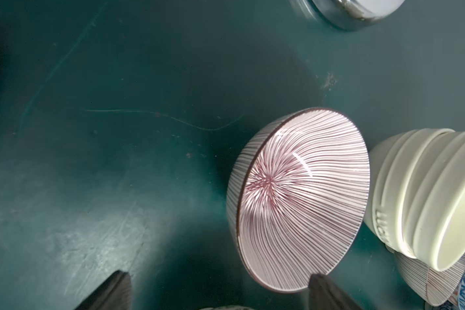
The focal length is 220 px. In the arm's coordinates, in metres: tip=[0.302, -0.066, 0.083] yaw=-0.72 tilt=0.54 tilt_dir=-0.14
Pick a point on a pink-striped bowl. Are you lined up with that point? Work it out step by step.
Pink-striped bowl: at (299, 185)
Going straight down, the gripper lands at: (176, 220)
Error right in the image ≈ 0.100 m
Error up in the image ≈ 0.015 m
Image right, in the arm's axes = (cos(yaw), sin(yaw)) = (cos(-0.72), sin(-0.72)) = (0.752, -0.659)
Image up, in the arm's axes = (-sin(yaw), cos(yaw)) = (0.659, 0.752)
Move = error right × image right + error up × image up = 0.100 × (0.752, -0.659) + 0.015 × (0.659, 0.752) = (0.085, -0.055) m
Target = tip + move = (0.302, -0.066) + (0.085, -0.055) = (0.387, -0.121) m
Distance to move = √(0.085² + (-0.055)²) = 0.101 m
Lined up (within 0.02 m)? 0.101 ≥ 0.02, so no
